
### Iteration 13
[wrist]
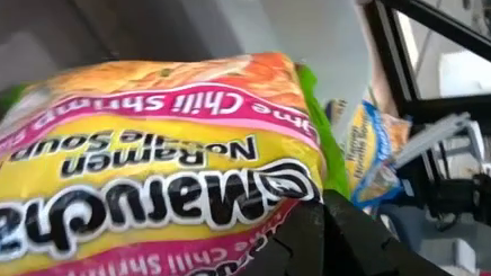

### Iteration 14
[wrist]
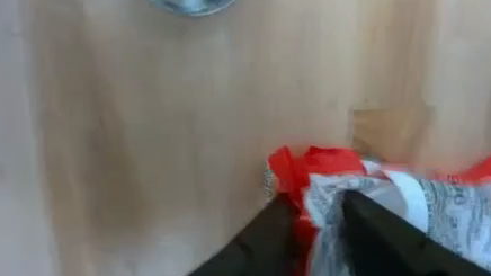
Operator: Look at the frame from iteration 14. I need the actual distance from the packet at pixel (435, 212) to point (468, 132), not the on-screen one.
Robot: 5.5 centimetres.

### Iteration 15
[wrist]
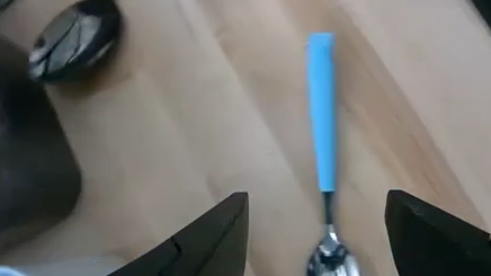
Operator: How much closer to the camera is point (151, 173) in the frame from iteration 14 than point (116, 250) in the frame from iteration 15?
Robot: 12.1 centimetres.
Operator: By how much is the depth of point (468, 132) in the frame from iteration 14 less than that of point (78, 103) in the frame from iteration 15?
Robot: 9.7 centimetres.
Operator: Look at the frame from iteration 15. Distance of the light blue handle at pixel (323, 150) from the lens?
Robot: 19.9 centimetres.
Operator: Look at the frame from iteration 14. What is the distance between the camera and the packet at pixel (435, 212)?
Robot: 10.3 centimetres.
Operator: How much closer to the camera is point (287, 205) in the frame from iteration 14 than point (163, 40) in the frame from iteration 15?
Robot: 13.9 centimetres.
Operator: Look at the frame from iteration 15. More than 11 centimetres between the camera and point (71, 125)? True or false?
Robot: True.
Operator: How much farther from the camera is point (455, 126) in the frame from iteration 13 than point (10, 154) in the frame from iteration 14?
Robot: 44.0 centimetres.
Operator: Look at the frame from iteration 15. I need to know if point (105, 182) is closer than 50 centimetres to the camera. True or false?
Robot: True.
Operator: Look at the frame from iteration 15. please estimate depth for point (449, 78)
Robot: 19.9 centimetres.
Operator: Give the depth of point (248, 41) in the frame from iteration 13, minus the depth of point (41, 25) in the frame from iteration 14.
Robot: 21.6 centimetres.
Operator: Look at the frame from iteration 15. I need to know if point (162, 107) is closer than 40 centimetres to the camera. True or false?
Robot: True.
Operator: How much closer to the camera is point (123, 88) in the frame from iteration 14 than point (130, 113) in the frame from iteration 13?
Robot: 2.9 centimetres.
